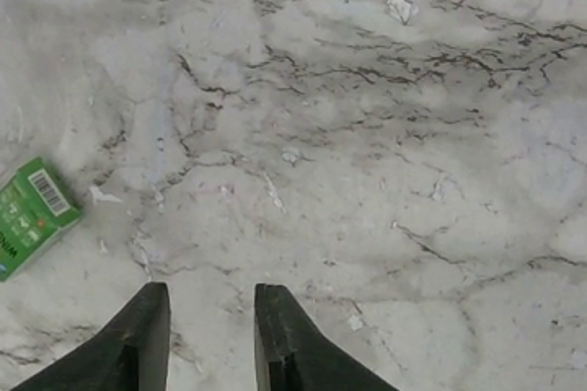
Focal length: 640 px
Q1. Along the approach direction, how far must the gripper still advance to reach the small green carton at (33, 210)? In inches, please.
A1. 4.3 inches.

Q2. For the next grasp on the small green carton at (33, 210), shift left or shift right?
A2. Left.

